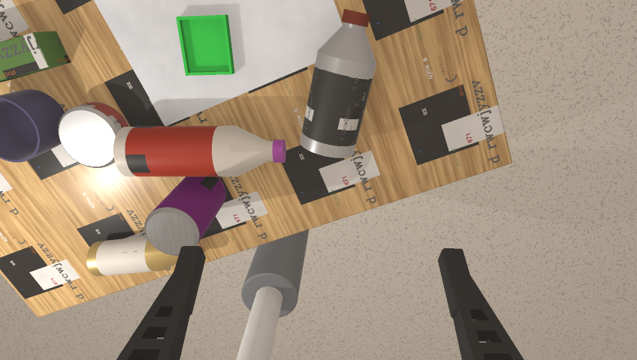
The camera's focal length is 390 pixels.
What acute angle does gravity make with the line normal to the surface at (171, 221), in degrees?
0
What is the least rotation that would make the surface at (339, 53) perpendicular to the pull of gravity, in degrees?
39
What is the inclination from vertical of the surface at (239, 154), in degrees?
62
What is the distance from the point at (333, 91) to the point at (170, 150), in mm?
214
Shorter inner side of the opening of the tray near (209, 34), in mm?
53
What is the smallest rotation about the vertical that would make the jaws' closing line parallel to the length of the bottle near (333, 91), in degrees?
79
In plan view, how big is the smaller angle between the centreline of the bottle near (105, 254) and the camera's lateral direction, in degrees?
9
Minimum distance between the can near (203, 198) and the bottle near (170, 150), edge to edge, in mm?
6
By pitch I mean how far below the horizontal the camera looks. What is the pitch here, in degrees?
67
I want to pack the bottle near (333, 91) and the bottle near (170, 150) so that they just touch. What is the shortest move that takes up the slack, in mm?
21
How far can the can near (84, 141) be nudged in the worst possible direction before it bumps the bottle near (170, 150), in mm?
7
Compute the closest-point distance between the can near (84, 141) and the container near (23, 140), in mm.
6
